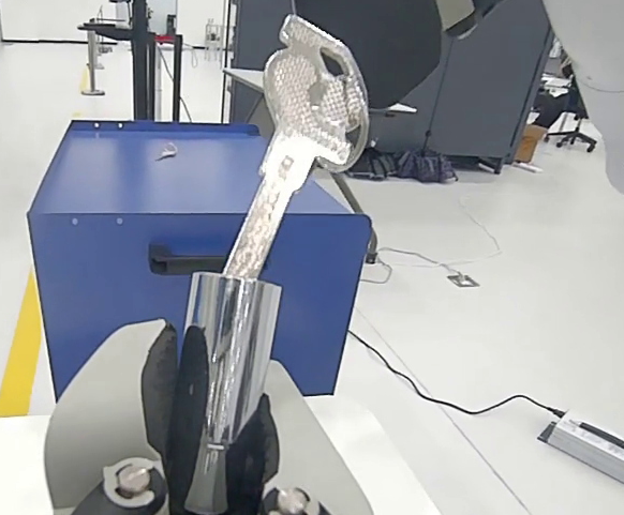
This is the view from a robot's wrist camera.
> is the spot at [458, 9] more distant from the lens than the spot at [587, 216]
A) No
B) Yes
A)
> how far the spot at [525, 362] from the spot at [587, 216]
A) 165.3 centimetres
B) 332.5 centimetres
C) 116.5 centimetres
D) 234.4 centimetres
D)
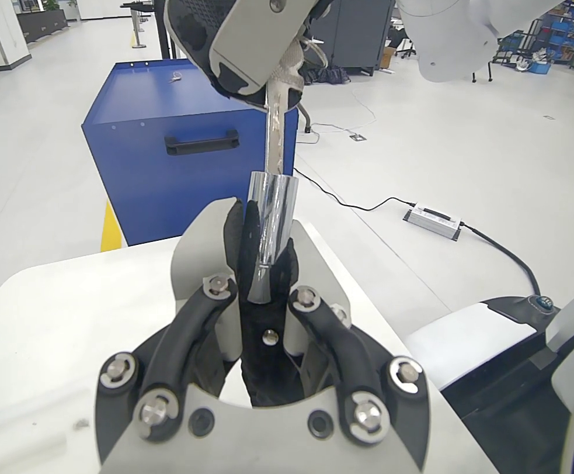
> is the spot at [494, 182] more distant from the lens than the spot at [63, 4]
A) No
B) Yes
A)
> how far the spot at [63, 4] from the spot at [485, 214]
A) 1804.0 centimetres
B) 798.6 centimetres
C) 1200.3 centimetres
B)
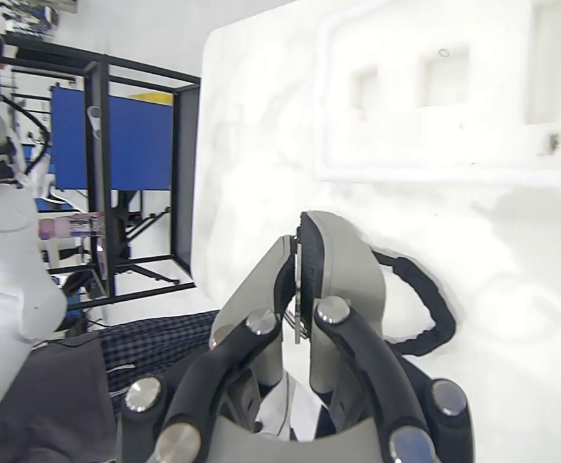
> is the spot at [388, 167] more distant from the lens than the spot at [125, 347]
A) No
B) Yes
A)
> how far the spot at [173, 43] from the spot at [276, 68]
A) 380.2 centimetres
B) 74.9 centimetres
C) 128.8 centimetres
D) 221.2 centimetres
D)
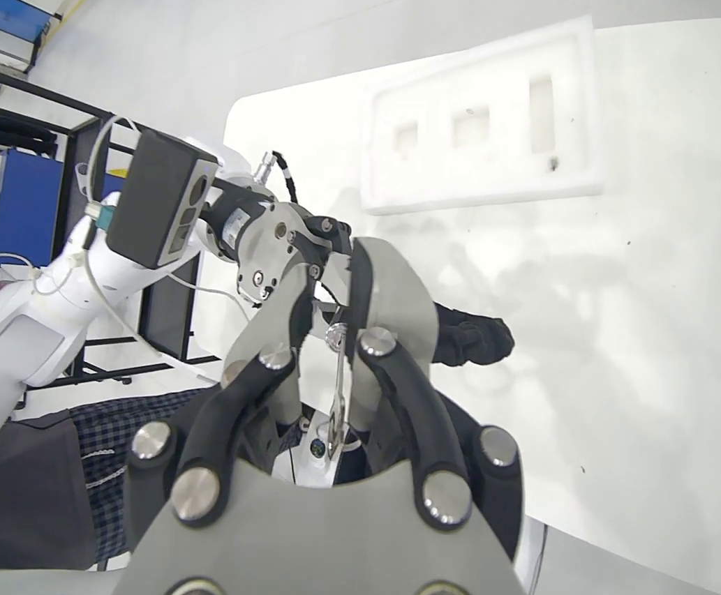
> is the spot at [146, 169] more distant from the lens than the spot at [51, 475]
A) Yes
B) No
B)
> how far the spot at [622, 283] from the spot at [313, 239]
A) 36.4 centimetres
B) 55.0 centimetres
A)
